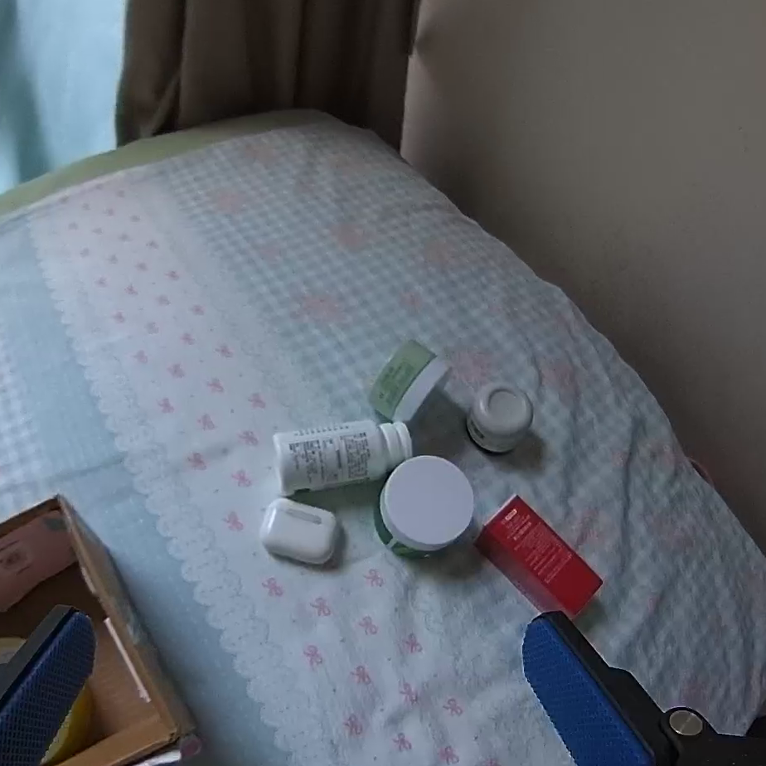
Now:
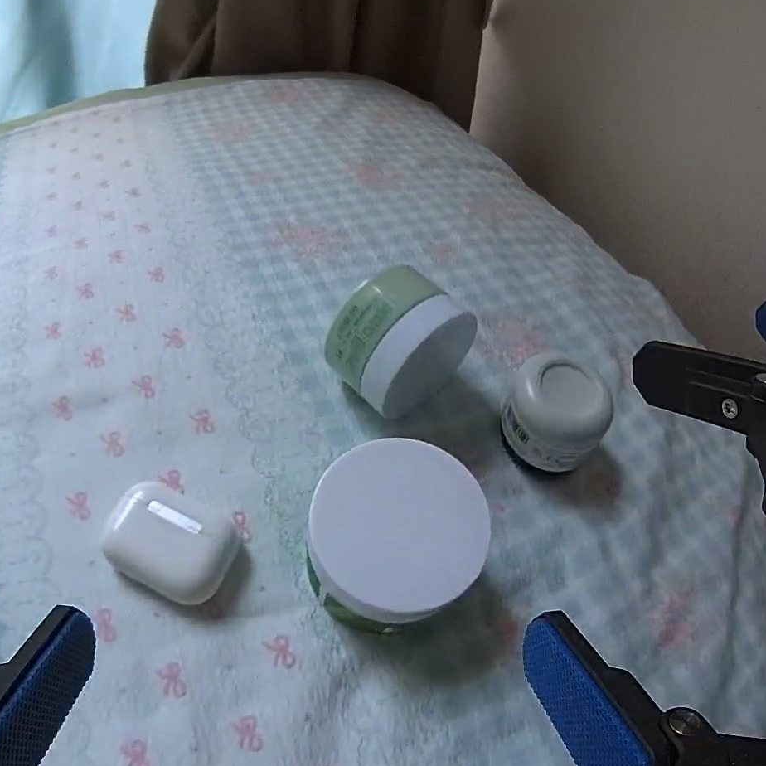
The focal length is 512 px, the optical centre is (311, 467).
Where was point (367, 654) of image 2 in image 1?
[418, 570]
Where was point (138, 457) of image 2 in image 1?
[262, 485]
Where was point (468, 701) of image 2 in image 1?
[474, 585]
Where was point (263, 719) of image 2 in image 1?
[374, 616]
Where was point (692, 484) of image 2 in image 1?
[592, 442]
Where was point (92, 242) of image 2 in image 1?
[161, 326]
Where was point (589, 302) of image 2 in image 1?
[515, 323]
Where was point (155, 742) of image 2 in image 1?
[320, 643]
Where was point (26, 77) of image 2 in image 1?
out of view
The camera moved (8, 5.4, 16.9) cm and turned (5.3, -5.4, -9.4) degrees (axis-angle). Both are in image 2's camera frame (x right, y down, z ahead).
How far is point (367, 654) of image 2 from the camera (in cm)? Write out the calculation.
In image 1: (418, 570)
Lens distortion: too large to triangulate
Depth ~ 20.6 cm
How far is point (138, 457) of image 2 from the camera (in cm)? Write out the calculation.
In image 1: (262, 485)
Lens distortion: too large to triangulate
Depth ~ 24.5 cm
